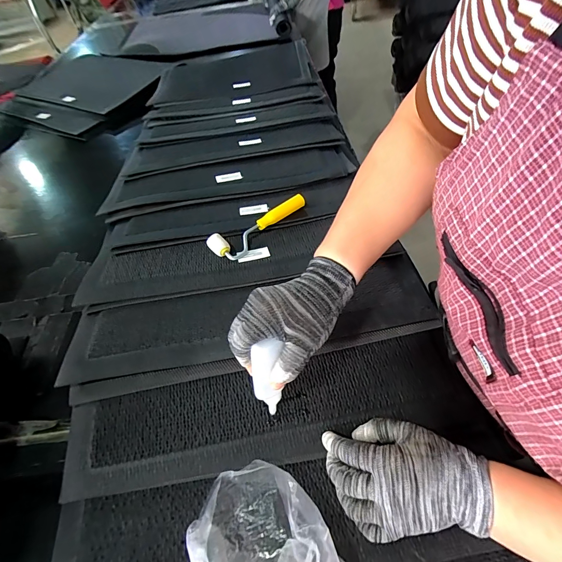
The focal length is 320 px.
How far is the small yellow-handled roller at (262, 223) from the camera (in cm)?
52.7
